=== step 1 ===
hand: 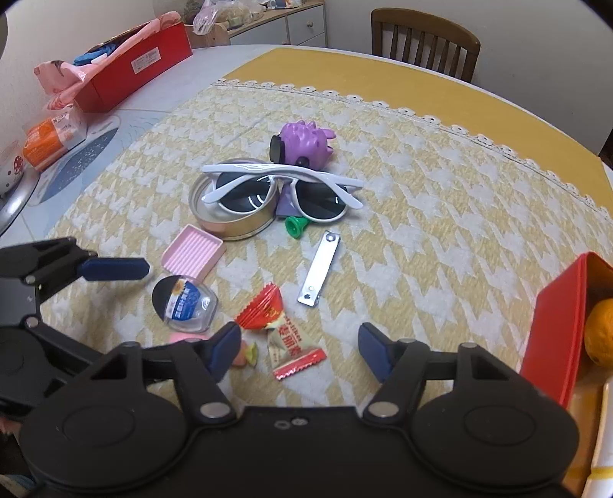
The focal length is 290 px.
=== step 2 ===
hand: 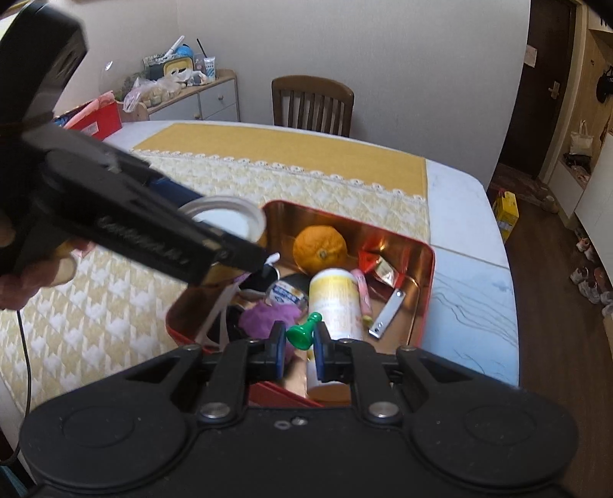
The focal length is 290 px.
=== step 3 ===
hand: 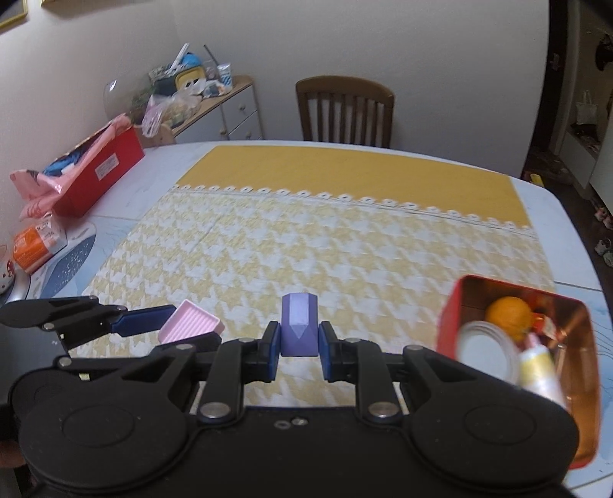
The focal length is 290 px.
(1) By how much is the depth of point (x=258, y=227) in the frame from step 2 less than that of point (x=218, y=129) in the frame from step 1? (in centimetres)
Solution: 13.2 centimetres
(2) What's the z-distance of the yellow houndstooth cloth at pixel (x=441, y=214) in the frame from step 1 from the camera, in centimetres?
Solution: 22.3 centimetres
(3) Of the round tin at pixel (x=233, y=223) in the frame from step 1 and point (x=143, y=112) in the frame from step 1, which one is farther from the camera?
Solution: Point (x=143, y=112) in the frame from step 1
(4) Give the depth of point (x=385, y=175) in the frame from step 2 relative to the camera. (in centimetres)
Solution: 46.9 centimetres
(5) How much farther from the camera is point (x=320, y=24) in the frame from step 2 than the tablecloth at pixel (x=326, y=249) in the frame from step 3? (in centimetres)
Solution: 51.6 centimetres
